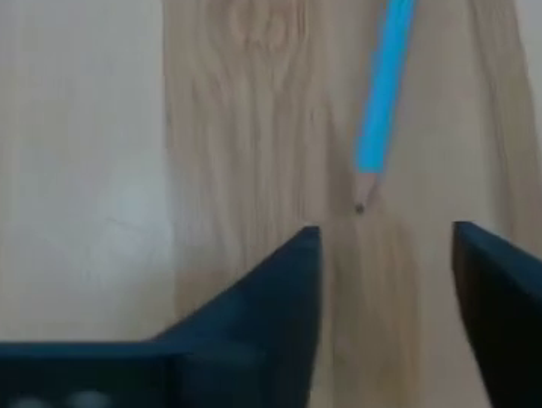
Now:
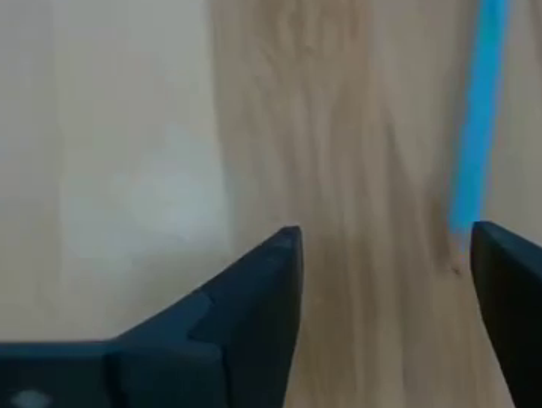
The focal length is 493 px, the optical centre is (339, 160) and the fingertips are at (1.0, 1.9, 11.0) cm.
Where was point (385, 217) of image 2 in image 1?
[322, 206]
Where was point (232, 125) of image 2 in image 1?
[179, 121]
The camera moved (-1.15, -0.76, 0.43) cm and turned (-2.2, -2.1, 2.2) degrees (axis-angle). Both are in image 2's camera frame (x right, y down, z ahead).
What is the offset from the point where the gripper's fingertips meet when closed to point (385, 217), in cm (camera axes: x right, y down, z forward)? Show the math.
Same point in image 1: (322, 206)
Lens distortion: small
Without the rotation = (322, 206) rotated by (2.2, 2.1, -2.2) degrees = (342, 187)
Disparity in x = 342 - 385 = -43 px
Pixels from centre = 342 - 339 = 3 px
Depth = (focal length · move right - pixels from centre · move ahead) / disparity = (493 · (-1.15) - 3 · 0.43) / (-43) = (-566.95 - 1.29) / (-43) = -568.24 / (-43) = 13.2 cm
Right of the camera = (x - centre x) · depth / focal length = (385 - 339) · 13.2 / 493 = 1.2 cm
Down from the camera = (y - centre y) · depth / focal length = (217 - 160) · 13.2 / 493 = 1.5 cm
Offset = (right, down, depth) - fingertips = (1.2, 1.5, 13.2) - (1.0, 1.9, 11.0) = (0.2, -0.4, 2.2) cm
Would the fingertips close on that exact spot? no
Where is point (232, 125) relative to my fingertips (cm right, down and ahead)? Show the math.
Same point in image 1: (179, 121)
Lens distortion: small
Without the rotation = (179, 121) rotated by (2.2, 2.1, -2.2) degrees = (196, 108)
Disparity in x = 196 - 232 = -36 px
Pixels from centre = 196 - 339 = -143 px
Depth = (focal length · move right - pixels from centre · move ahead) / disparity = (493 · (-1.15) - (-143) · 0.43) / (-36) = (-566.95 - (-61.49)) / (-36) = -505.46 / (-36) = 14.0 cm
Right of the camera = (x - centre x) · depth / focal length = (232 - 339) · 14.0 / 493 = -3.0 cm
Down from the camera = (y - centre y) · depth / focal length = (125 - 160) · 14.0 / 493 = -1.0 cm
Offset = (right, down, depth) - fingertips = (-3.0, -1.0, 14.0) - (1.0, 1.9, 11.0) = (-4.0, -2.9, 3.0) cm
Would the fingertips close on that exact spot? no
